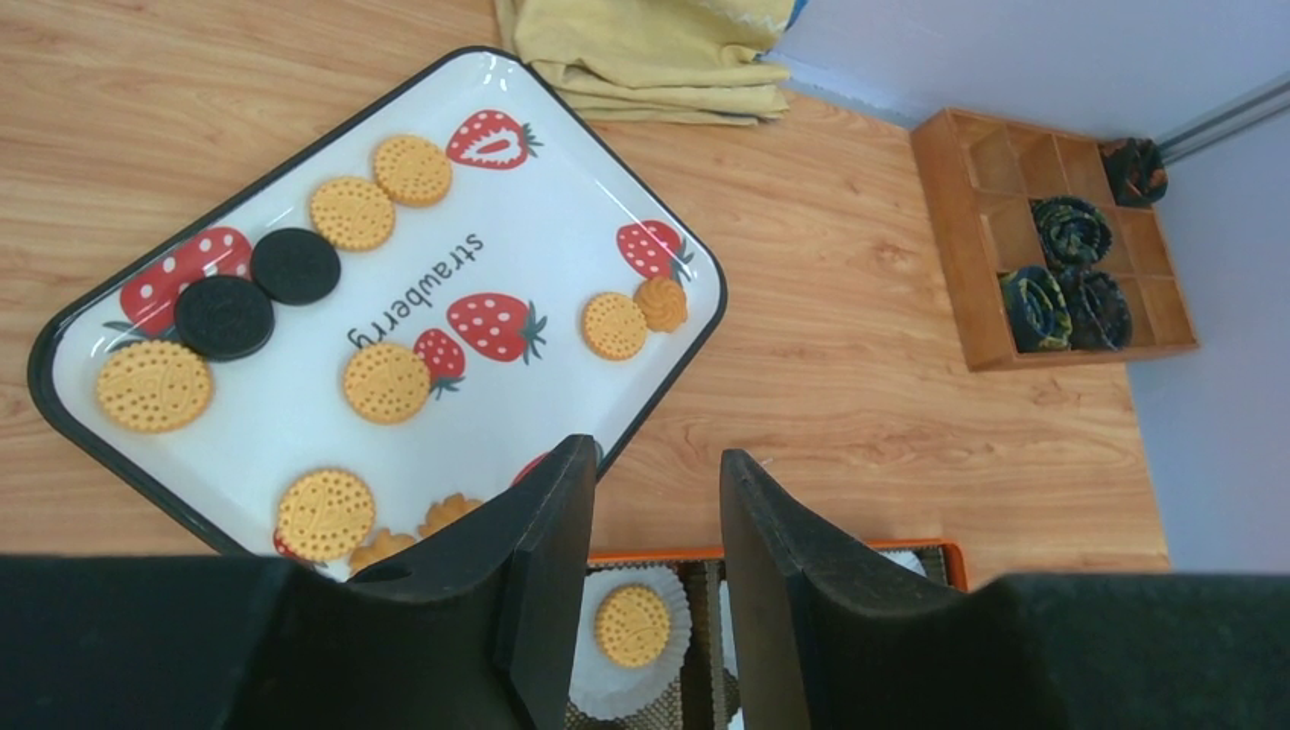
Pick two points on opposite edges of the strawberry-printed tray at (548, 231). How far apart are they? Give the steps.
Real span ≈ 35.8 cm
Opposite edges: (160, 505), (644, 184)
Span in pixels = √((644 − 160)² + (505 − 184)²) = 581 px
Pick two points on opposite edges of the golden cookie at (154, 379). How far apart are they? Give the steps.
Real span ≈ 4.7 cm
Opposite edges: (154, 341), (154, 432)
Span in pixels = 432 − 341 = 91 px
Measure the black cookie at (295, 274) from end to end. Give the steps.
Real span ≈ 4.5 cm
Opposite edges: (295, 228), (295, 304)
Span in pixels = 304 − 228 = 76 px
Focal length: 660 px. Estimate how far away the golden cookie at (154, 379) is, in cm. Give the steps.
Distance = focal length × real span ÷ span in pixels = 660 × 4.7 ÷ 91 = 34.1 cm
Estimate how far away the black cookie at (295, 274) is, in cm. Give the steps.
Distance = focal length × real span ÷ span in pixels = 660 × 4.5 ÷ 76 = 39.1 cm
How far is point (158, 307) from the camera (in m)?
0.34
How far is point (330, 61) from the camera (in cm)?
42.5
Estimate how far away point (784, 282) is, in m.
0.55
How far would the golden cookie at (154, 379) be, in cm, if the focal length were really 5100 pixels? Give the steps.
Distance = focal length × real span ÷ span in pixels = 5100 × 4.7 ÷ 91 = 263.4 cm
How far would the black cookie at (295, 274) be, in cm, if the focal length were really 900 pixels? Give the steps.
Distance = focal length × real span ÷ span in pixels = 900 × 4.5 ÷ 76 = 53.3 cm
